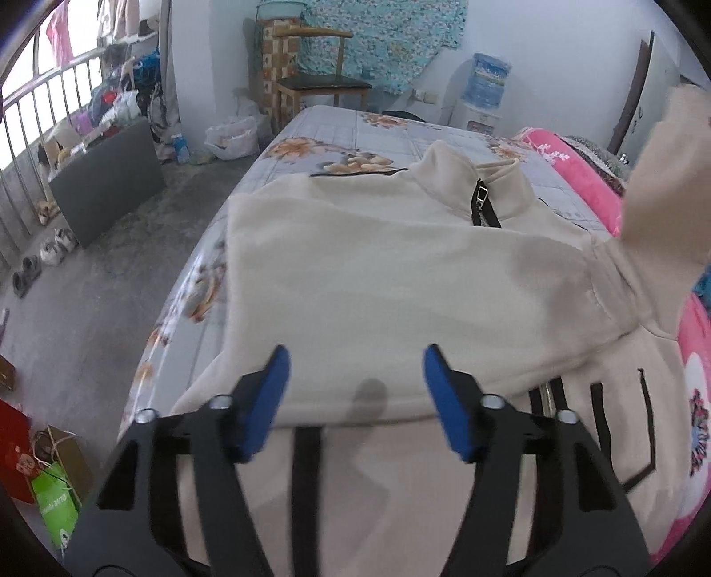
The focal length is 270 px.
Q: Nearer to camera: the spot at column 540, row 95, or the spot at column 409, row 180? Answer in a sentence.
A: I'd say the spot at column 409, row 180.
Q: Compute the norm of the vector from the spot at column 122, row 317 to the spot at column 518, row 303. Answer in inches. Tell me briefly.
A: Roughly 39.6 in.
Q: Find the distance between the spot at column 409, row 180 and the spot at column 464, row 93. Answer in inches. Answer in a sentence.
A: I'd say 69.3 in.
